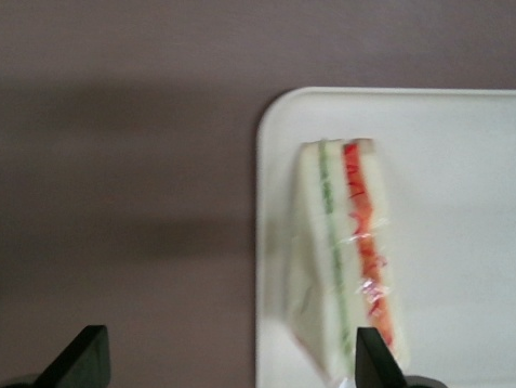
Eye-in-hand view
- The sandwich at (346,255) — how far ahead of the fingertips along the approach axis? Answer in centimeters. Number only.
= 9.7
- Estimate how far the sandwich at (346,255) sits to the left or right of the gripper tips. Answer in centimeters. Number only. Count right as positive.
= 6.2
